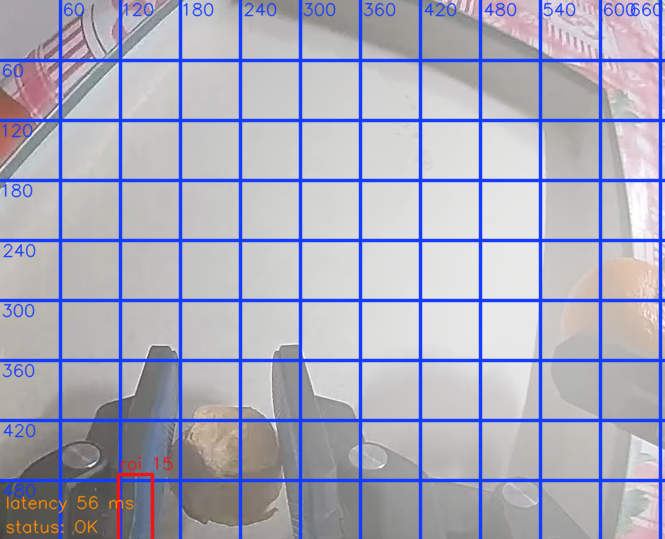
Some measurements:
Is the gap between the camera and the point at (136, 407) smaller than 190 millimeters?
yes

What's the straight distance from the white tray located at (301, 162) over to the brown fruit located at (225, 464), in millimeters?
about 129 millimeters

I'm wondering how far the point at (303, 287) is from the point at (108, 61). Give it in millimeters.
about 107 millimeters

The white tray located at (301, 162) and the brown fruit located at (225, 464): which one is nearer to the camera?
the brown fruit

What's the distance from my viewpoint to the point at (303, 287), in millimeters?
about 168 millimeters

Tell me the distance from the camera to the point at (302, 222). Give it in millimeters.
about 181 millimeters

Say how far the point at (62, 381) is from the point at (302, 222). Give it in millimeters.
about 98 millimeters

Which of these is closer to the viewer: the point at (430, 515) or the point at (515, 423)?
the point at (430, 515)

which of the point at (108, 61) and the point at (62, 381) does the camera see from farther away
the point at (108, 61)

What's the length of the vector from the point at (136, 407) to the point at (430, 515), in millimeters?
about 58 millimeters

